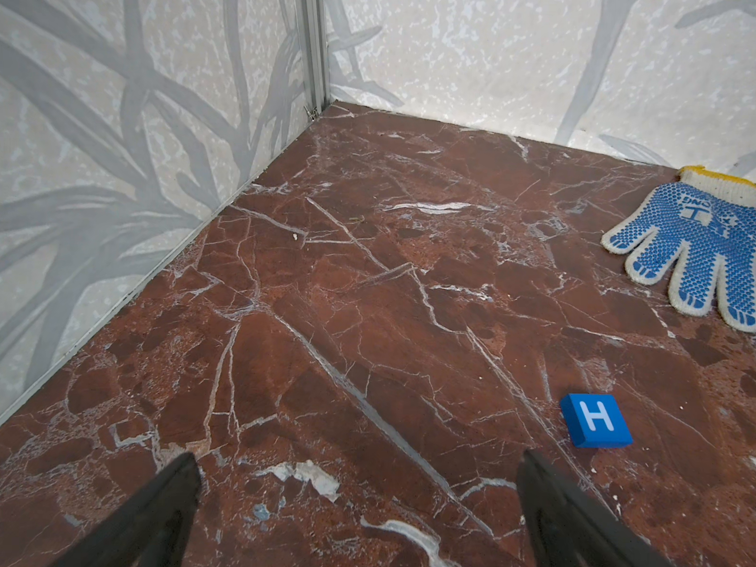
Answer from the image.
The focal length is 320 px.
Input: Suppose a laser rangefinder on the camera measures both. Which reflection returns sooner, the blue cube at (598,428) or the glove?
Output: the blue cube
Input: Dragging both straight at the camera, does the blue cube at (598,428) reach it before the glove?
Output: yes
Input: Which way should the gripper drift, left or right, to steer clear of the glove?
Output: left
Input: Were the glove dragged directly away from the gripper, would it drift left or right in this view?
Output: right
